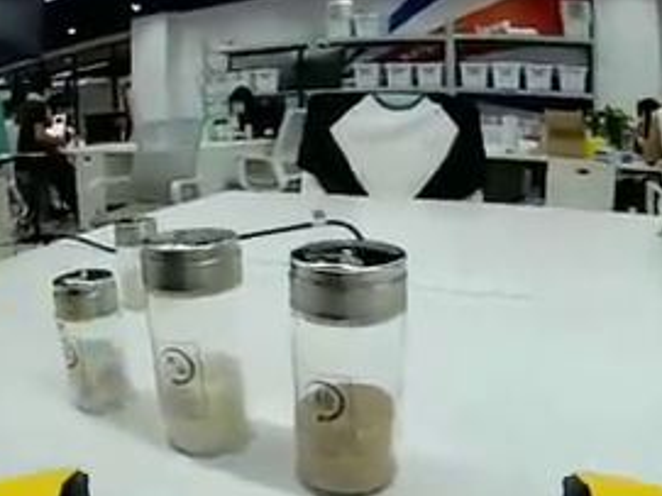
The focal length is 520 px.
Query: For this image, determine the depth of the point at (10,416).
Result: 11.5 inches.
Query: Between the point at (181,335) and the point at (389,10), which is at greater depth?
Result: That's the point at (389,10).
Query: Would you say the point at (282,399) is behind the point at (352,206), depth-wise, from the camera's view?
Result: No
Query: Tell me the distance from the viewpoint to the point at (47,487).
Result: The point at (47,487) sits about 3.5 inches away.
